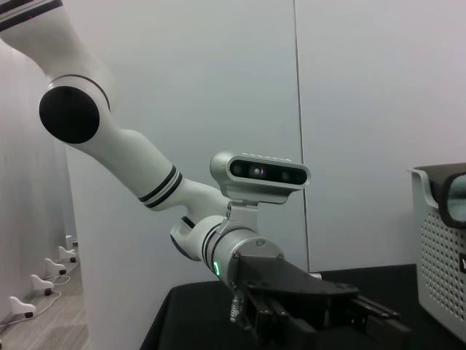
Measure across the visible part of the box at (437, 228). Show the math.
True span ≈ 20.5 cm
Edge pixels: (437, 165), (437, 320)
Apparent span = 320 - 165 = 155 px
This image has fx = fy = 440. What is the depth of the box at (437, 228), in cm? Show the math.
Depth = focal length · true span / apparent span = 440 · 20.5 / 155 = 58.2 cm
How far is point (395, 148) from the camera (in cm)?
79.9
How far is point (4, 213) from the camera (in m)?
2.064
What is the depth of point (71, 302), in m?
2.130
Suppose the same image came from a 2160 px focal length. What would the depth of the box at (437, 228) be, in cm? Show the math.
Depth = focal length · true span / apparent span = 2160 · 20.5 / 155 = 285.7 cm
